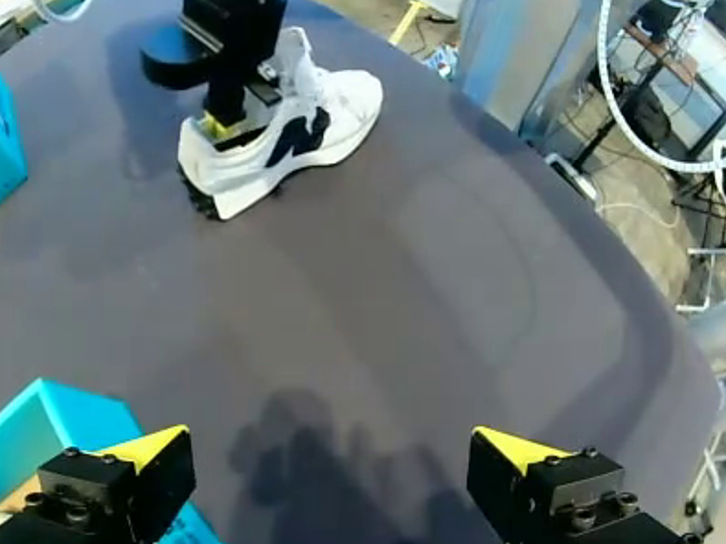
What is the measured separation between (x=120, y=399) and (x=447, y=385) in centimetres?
34.5

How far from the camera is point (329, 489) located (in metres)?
0.329

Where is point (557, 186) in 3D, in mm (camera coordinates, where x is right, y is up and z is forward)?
(291, 128, 519)

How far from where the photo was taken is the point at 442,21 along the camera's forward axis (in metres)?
2.036

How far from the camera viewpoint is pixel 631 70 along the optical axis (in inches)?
74.89

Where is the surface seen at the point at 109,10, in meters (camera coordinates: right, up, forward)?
(-0.611, 0.669, 0.648)

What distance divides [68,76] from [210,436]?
73.1 cm

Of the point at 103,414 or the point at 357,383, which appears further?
the point at 357,383

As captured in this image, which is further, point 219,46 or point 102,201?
point 102,201

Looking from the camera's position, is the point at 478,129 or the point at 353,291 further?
the point at 478,129

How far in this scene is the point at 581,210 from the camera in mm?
507

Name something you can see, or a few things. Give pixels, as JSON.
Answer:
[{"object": "white lace-up shoe", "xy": [293, 131]}]

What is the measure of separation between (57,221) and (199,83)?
330mm

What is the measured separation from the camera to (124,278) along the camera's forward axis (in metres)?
0.389

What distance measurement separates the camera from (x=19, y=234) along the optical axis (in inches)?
15.39

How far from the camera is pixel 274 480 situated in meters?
0.326

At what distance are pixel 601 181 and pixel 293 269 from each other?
180.9 centimetres

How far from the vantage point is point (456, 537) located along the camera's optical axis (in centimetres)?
31.9
